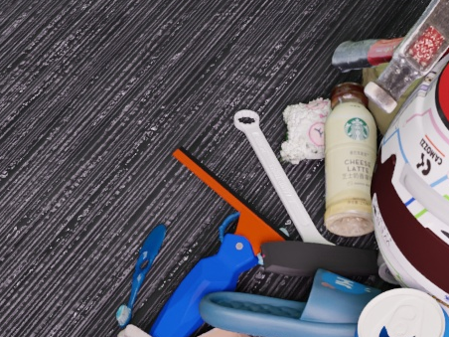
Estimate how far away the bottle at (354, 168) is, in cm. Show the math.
Edges: (350, 82), (350, 237)
Real size ≈ 16.2 cm
Size in pixels = 237 - 82 = 155 px
Focal length ≈ 910 px
Distance from the camera = focal length · real size / size in pixels = 910 · 16.2 / 155 = 95.1 cm
